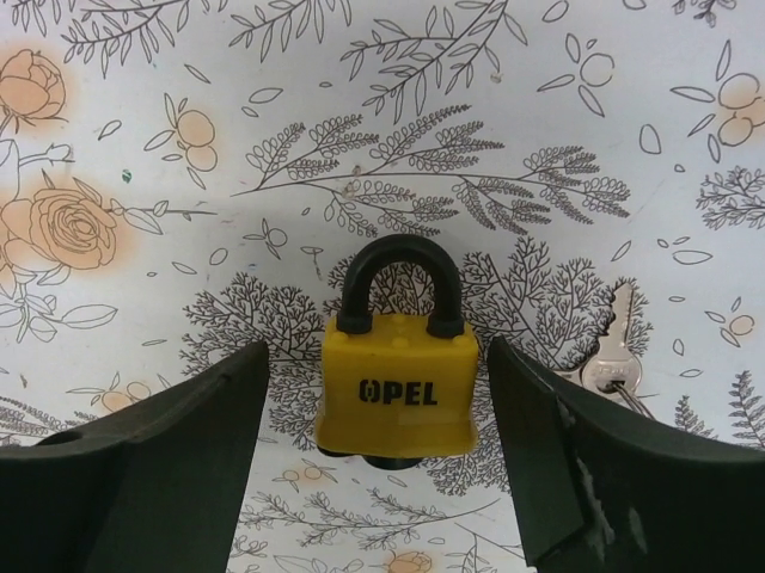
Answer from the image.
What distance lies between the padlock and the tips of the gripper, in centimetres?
2.3 centimetres
